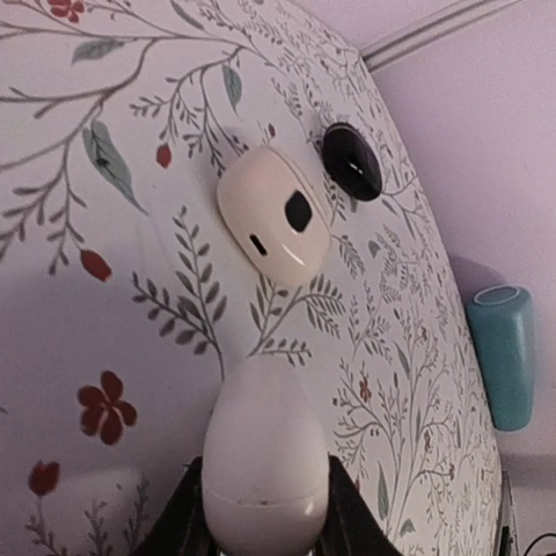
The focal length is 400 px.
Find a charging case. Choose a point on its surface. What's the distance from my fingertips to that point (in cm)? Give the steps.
Where the fingertips would meet: at (265, 472), depth: about 9.4 cm
Charging case: at (273, 214), depth: about 13.1 cm
Forward = object depth - fingertip depth = 13.1 - 9.4 = 3.7 cm
Right of the fingertips: about 0.3 cm
Down from the fingertips: about -7.1 cm
Total distance = sqrt(forward^2 + right^2 + down^2) = sqrt(3.7^2 + 0.3^2 + (-7.1)^2) = 8.0 cm
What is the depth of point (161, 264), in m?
0.114
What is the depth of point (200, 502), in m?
0.071
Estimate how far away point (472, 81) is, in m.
0.454
